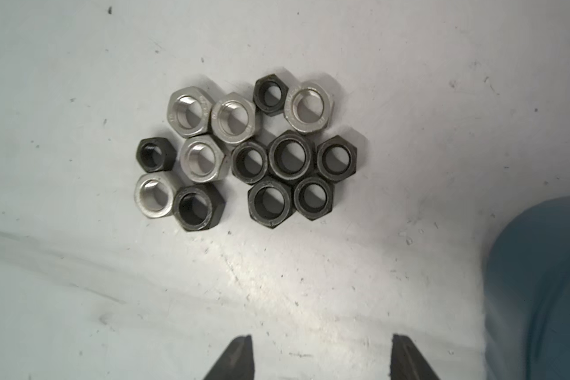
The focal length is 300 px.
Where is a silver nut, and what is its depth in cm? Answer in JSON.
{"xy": [188, 111], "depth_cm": 16.4}
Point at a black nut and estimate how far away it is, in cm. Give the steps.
Location: (156, 152)
Edge pixels: (136, 156), (175, 152)
Apparent size = sqrt((175 - 136)**2 + (156 - 152)**2) = 39 px
Physical size ~ 2.0 cm
Distance from the camera = focal length * physical size / apparent size = 300 * 2.0 / 39 = 15.4 cm
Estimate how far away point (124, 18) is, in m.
0.166
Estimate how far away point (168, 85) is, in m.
0.167
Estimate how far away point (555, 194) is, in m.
0.149
